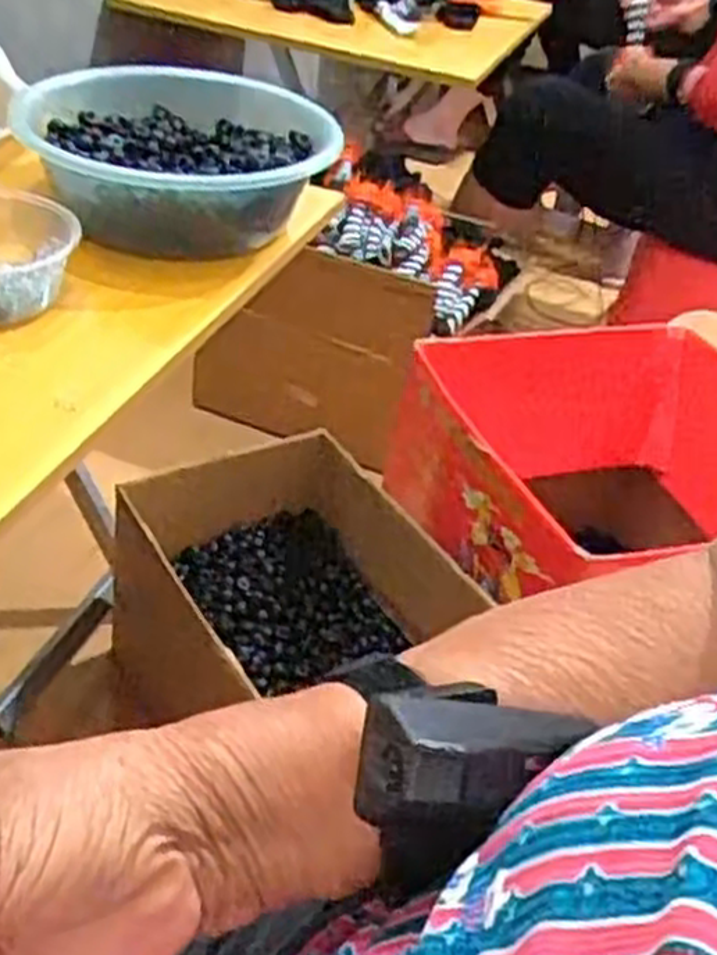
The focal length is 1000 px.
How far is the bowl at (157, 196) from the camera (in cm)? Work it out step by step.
Opposite edges: (9, 123), (342, 152)
Actual size ~ 29.0 cm
Size in pixels = sqrt((342 - 9)**2 + (152 - 123)**2) = 334 px
Distance from the camera = focal length * actual size / size in pixels = 1000 * 29.0 / 334 = 86.8 cm
